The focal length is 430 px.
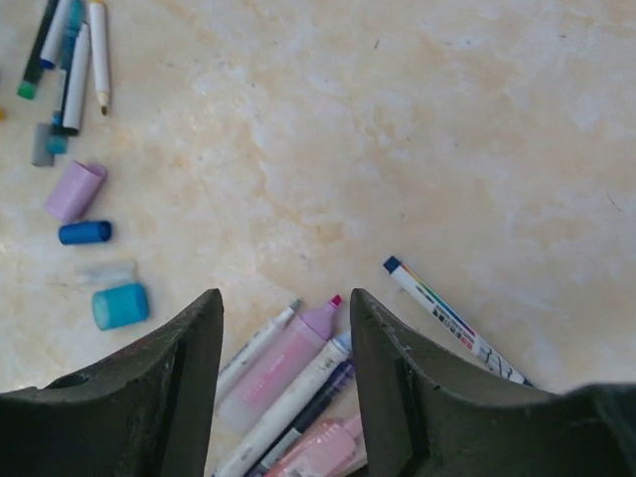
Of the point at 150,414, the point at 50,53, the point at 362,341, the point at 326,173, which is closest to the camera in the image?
the point at 150,414

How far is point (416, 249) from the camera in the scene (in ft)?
0.868

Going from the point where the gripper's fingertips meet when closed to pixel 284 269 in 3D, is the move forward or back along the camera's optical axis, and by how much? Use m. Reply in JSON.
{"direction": "forward", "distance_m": 0.125}

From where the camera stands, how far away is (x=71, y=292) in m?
0.290

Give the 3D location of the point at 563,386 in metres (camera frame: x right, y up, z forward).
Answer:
(0.139, -0.084, 0.247)

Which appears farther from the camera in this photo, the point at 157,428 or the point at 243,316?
the point at 243,316

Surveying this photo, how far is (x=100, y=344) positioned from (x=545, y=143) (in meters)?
0.311

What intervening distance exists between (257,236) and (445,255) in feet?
0.385

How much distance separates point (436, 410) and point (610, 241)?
0.243 m

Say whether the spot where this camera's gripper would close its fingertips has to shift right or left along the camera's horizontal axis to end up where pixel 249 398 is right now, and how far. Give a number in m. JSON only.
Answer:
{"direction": "left", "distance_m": 0.030}

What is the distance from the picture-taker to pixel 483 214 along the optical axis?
262 millimetres

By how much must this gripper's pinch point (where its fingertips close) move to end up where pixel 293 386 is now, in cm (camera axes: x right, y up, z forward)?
(-0.4, -6.6, 10.5)

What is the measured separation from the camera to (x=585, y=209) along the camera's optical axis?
255mm

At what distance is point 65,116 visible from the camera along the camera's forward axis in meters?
0.294

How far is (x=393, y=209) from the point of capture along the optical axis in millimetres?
269

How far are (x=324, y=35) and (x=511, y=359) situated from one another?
0.767 ft

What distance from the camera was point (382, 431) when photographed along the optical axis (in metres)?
0.097

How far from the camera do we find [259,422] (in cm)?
25.3

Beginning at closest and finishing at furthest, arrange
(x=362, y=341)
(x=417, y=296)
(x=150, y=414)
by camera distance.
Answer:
(x=150, y=414) < (x=362, y=341) < (x=417, y=296)

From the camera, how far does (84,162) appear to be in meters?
0.299

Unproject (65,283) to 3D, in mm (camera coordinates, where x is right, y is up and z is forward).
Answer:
(-177, -32, 291)

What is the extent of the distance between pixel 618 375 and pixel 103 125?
0.361 meters

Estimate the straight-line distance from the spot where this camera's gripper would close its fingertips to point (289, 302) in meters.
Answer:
0.124

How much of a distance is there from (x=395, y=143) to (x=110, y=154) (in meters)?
0.196

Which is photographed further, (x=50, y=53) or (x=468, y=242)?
(x=50, y=53)

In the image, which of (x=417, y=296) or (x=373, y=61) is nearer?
(x=417, y=296)

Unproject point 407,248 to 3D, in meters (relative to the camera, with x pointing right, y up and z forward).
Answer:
(0.055, -0.006, 0.265)
